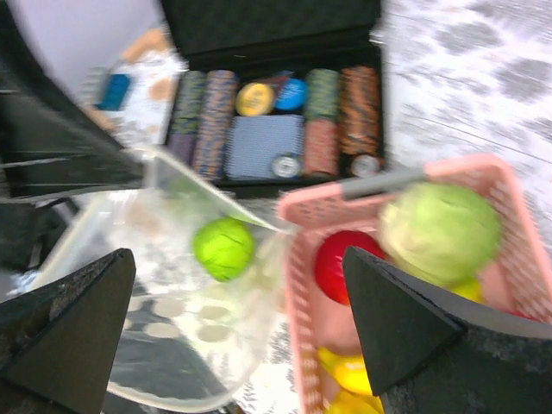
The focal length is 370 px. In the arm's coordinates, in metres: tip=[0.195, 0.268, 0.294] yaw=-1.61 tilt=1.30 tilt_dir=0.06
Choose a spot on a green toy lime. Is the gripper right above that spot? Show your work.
Green toy lime: at (224, 243)
Spot straight below the gripper: (331, 328)
Error right in the picture ≈ -0.084 m
Error up in the picture ≈ 0.076 m
Picture right, in the arm's axes = (cos(yaw), sin(yaw)) = (cos(-1.61), sin(-1.61)) = (-0.039, -0.999)
Picture up, in the arm's axes = (-sin(yaw), cos(yaw)) = (0.999, -0.039)
Move = error right × picture right + error up × picture up = -0.084 × (-0.039, -0.999) + 0.076 × (0.999, -0.039) = (0.079, 0.081) m
Target = tip + move = (0.195, 0.268) + (0.079, 0.081) = (0.274, 0.349) m
Length of the move = √(0.079² + 0.081²) = 0.113 m
Lined up (within 0.02 m)? 0.113 ≥ 0.02, so no
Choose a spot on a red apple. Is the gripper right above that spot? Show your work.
Red apple: at (329, 258)
Spot straight below the gripper: (331, 328)
Error right in the picture ≈ 0.011 m
Error up in the picture ≈ 0.060 m
Picture right, in the arm's axes = (cos(yaw), sin(yaw)) = (cos(-1.61), sin(-1.61)) = (-0.039, -0.999)
Picture up, in the arm's axes = (-sin(yaw), cos(yaw)) = (0.999, -0.039)
Move = error right × picture right + error up × picture up = 0.011 × (-0.039, -0.999) + 0.060 × (0.999, -0.039) = (0.060, -0.013) m
Target = tip + move = (0.195, 0.268) + (0.060, -0.013) = (0.255, 0.255) m
Length of the move = √(0.060² + (-0.013)²) = 0.061 m
Lined up (within 0.02 m)? 0.061 ≥ 0.02, so no
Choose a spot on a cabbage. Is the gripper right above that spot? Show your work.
Cabbage: at (441, 232)
Spot straight below the gripper: (331, 328)
Error right in the picture ≈ 0.109 m
Error up in the picture ≈ 0.063 m
Picture right, in the arm's axes = (cos(yaw), sin(yaw)) = (cos(-1.61), sin(-1.61)) = (-0.039, -0.999)
Picture up, in the arm's axes = (-sin(yaw), cos(yaw)) = (0.999, -0.039)
Move = error right × picture right + error up × picture up = 0.109 × (-0.039, -0.999) + 0.063 × (0.999, -0.039) = (0.059, -0.111) m
Target = tip + move = (0.195, 0.268) + (0.059, -0.111) = (0.254, 0.157) m
Length of the move = √(0.059² + (-0.111)²) = 0.126 m
Lined up (within 0.02 m)? 0.126 ≥ 0.02, so no
